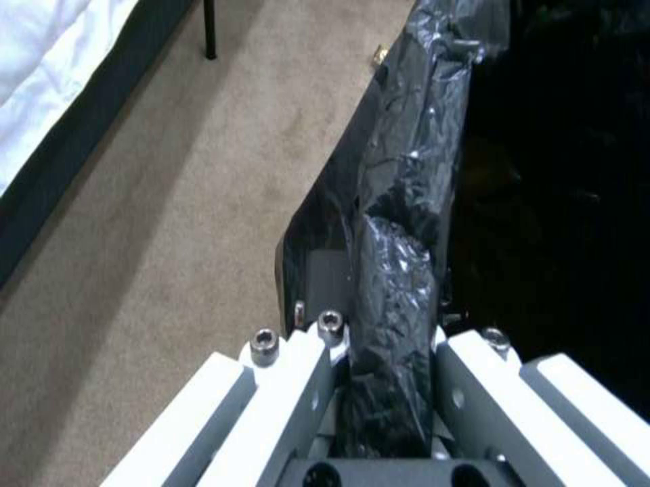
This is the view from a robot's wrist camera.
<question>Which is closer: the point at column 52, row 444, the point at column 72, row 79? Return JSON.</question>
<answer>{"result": "point at column 72, row 79"}</answer>
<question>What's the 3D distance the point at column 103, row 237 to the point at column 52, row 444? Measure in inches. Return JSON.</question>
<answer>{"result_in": 9.8}</answer>
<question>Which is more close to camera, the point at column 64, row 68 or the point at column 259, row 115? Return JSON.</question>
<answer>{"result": "point at column 64, row 68"}</answer>
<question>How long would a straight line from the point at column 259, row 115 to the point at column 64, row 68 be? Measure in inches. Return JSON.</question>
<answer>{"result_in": 20.9}</answer>
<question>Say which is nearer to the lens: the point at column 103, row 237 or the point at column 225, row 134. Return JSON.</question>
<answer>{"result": "point at column 103, row 237"}</answer>
